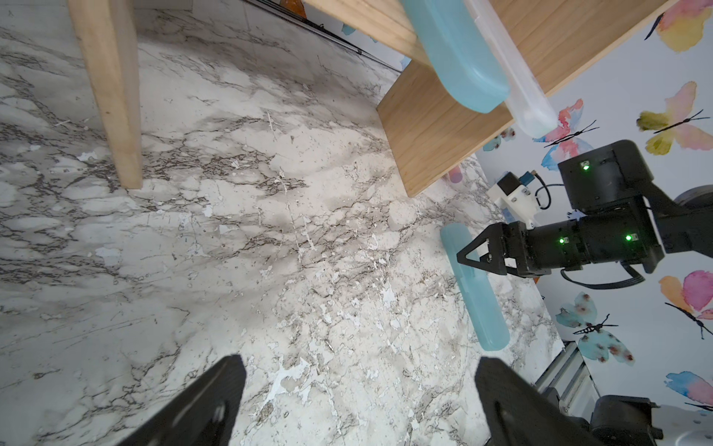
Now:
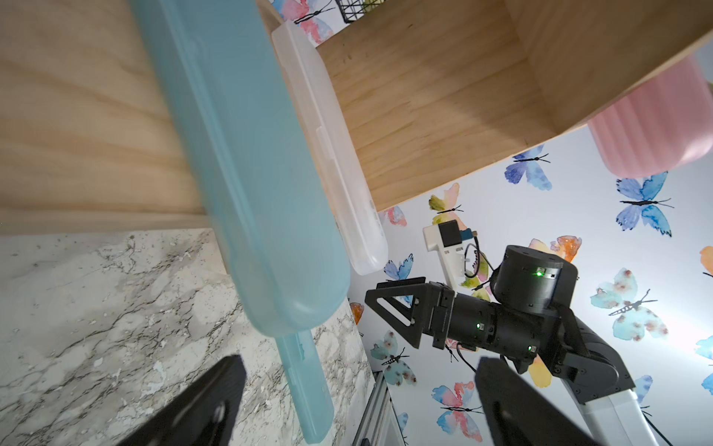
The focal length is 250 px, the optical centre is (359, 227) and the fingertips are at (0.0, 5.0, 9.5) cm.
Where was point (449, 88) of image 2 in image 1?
out of view
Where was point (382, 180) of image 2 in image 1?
[545, 63]
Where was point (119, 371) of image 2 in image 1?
[356, 230]
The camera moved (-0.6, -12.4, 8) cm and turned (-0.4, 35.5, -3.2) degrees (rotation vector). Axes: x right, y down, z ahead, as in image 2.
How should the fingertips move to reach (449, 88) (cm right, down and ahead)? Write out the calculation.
In image 1: out of view, so can't triangulate
Depth by eye ≈ 25.6 cm
Right of the camera ≈ 9.2 cm
Down from the camera ≈ -13.3 cm
Offset = (right, down, depth) - fingertips = (9.2, -13.3, 25.6) - (0.0, 5.0, 9.5) = (9.2, -18.3, 16.1) cm
Between the fingers? no
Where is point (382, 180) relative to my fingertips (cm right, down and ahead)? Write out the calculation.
In image 1: (545, 63)
Lens distortion: small, but non-square pixels can throw off triangulation
Depth by eye ≈ 28.0 cm
Right of the camera ≈ 2.5 cm
Down from the camera ≈ -4.9 cm
Offset = (right, down, depth) - fingertips = (2.5, -4.9, 28.0) - (0.0, 5.0, 9.5) = (2.5, -9.9, 18.5) cm
Between the fingers? no
